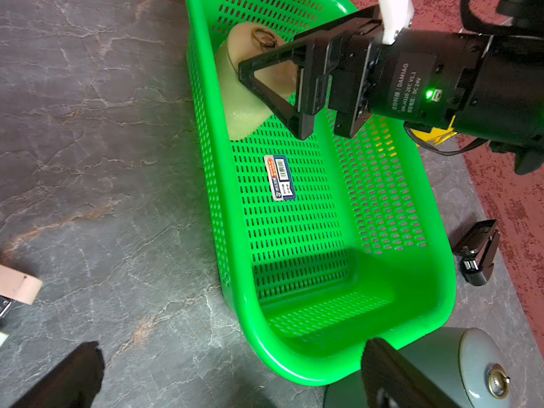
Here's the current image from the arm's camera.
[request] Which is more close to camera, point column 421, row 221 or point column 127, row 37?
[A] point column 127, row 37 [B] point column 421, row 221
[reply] [A] point column 127, row 37
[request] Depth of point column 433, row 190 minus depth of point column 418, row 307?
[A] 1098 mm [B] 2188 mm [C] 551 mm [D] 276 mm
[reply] [D] 276 mm
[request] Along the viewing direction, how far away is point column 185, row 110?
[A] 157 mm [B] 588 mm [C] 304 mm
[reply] [C] 304 mm
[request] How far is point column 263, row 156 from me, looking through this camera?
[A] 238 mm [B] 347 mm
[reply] [B] 347 mm
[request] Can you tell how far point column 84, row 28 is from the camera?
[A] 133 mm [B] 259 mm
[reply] [B] 259 mm
